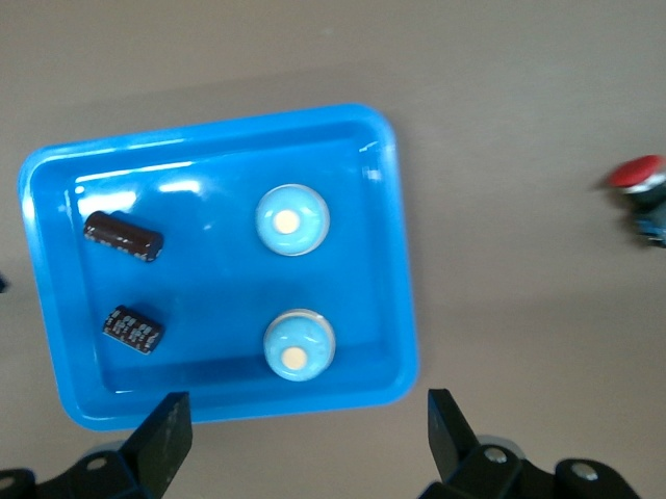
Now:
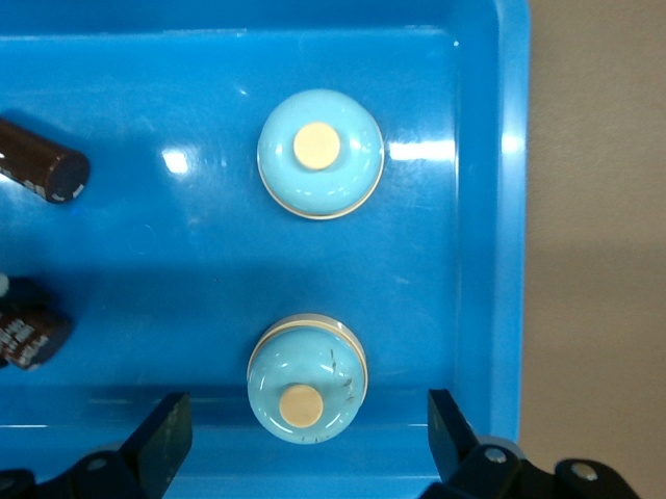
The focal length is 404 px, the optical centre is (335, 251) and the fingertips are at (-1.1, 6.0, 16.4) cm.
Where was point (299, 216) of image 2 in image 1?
[285, 253]
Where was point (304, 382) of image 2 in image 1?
[294, 346]
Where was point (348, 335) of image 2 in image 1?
[319, 318]
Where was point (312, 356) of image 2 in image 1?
[298, 332]
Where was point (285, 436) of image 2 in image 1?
[287, 376]
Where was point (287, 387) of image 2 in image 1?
[285, 349]
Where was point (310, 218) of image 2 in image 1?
[292, 253]
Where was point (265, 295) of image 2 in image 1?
[270, 300]
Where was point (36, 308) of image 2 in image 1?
[146, 319]
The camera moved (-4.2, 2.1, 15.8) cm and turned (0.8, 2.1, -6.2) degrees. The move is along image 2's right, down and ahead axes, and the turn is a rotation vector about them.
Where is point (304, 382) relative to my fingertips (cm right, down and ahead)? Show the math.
In image 1: (294, 346)
Lens distortion: small
Corrected for the turn = (294, 346) rotated by (-0.8, -2.1, 6.2) degrees = (268, 347)
Parallax in x = 268 - 304 = -36 px
Pixels from centre = 268 - 335 = -67 px
Depth = (focal length × move right - pixels from centre × move ahead) / parallax = (404 × (-4.2) - (-67) × 15.8) / (-36) = (-1696.8 - (-1058.6)) / (-36) = -638.2 / (-36) = 17.7 cm
Right of the camera = (x - centre x) × depth / focal length = (304 - 335) × 17.7 / 404 = -1.4 cm
Down from the camera = (y - centre y) × depth / focal length = (382 - 251) × 17.7 / 404 = 5.7 cm
From the fingertips = (right, down, depth) - fingertips = (-1.4, 5.7, 17.7) - (-1.1, 6.0, 16.4) = (-0.3, -0.3, 1.3) cm
Would the fingertips close on that exact spot? maybe
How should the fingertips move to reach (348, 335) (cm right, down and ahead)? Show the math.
In image 1: (319, 318)
Lens distortion: small
Corrected for the turn = (319, 318) rotated by (-0.8, -2.1, 6.2) degrees = (297, 321)
Parallax in x = 297 - 348 = -51 px
Pixels from centre = 297 - 335 = -38 px
Depth = (focal length × move right - pixels from centre × move ahead) / parallax = (404 × (-4.2) - (-38) × 15.8) / (-51) = (-1696.8 - (-600.4)) / (-51) = -1096.4 / (-51) = 21.5 cm
Right of the camera = (x - centre x) × depth / focal length = (348 - 335) × 21.5 / 404 = 0.7 cm
Down from the camera = (y - centre y) × depth / focal length = (335 - 251) × 21.5 / 404 = 4.5 cm
From the fingertips = (right, down, depth) - fingertips = (0.7, 4.5, 21.5) - (-1.1, 6.0, 16.4) = (1.8, -1.5, 5.1) cm
Would the fingertips close on that exact spot? no
